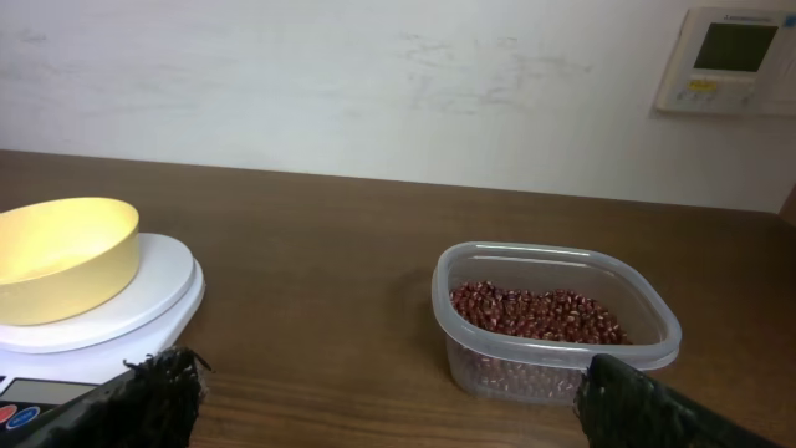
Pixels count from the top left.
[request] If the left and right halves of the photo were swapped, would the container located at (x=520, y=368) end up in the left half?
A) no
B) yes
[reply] B) yes
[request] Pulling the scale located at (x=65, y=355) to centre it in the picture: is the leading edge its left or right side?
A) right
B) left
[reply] A) right
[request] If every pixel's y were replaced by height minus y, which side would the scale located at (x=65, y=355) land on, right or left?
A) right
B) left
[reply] B) left
